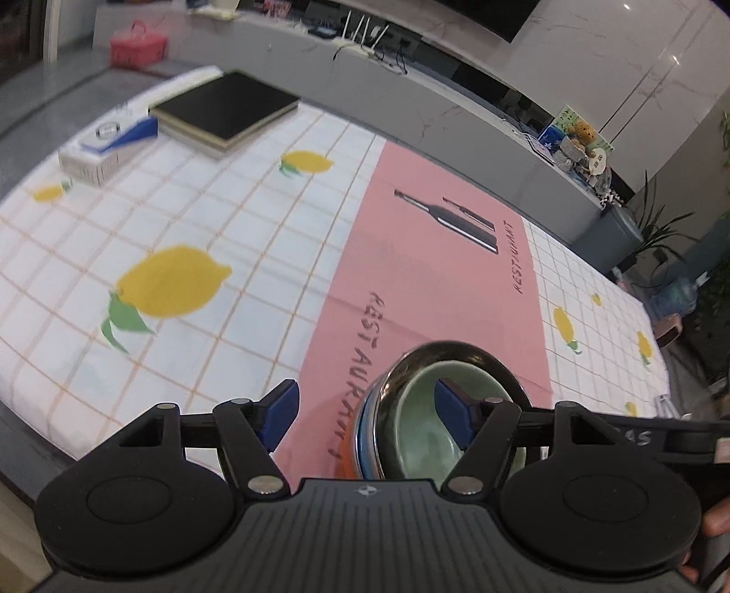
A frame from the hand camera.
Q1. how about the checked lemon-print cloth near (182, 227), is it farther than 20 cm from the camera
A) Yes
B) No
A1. A

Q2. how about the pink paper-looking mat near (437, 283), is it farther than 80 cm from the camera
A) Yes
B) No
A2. B

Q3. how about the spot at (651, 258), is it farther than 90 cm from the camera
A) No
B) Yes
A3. B

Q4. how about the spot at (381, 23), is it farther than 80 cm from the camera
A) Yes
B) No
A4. A

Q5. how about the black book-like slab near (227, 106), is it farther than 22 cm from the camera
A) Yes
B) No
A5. A

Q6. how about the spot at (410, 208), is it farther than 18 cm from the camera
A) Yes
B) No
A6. A

